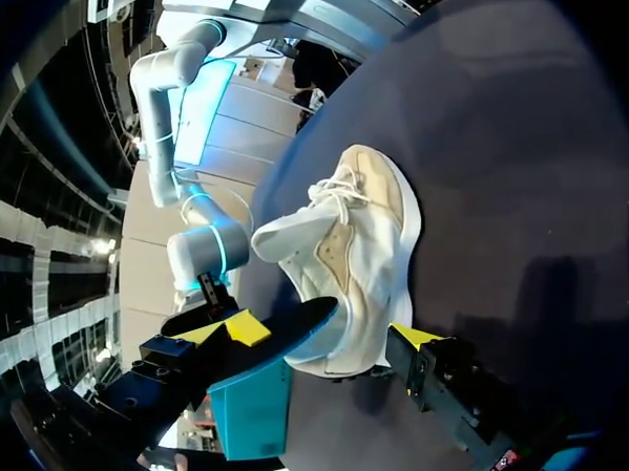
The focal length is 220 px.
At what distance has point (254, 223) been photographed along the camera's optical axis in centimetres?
91.5

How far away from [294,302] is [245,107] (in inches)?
105.29

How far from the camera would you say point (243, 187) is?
2.237 meters

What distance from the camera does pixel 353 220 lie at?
204 mm

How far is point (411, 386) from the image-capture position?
0.224 ft

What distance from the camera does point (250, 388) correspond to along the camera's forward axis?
0.349 metres

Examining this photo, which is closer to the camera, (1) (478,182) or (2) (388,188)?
(1) (478,182)

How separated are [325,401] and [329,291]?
21.2 centimetres

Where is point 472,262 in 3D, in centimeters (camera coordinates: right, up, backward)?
(14.5, -2.3, -16.5)

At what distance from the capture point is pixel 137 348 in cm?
165.4

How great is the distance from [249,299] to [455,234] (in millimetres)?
747

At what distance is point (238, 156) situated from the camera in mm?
2215

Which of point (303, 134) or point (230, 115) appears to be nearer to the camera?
point (303, 134)

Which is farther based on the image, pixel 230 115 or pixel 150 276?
pixel 230 115

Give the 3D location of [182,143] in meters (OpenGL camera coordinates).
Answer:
(-1.176, 0.843, -1.613)

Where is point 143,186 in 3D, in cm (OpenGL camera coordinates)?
(-171.1, 51.7, -170.6)

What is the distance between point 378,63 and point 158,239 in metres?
2.305

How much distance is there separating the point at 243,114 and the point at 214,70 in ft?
2.940

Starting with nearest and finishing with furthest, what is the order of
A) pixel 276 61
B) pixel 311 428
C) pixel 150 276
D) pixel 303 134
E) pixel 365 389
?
pixel 365 389 < pixel 311 428 < pixel 303 134 < pixel 150 276 < pixel 276 61

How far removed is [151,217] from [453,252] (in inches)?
94.04

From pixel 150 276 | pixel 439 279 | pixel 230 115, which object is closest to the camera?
pixel 439 279

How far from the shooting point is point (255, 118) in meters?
2.401

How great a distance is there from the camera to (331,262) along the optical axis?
0.182 m
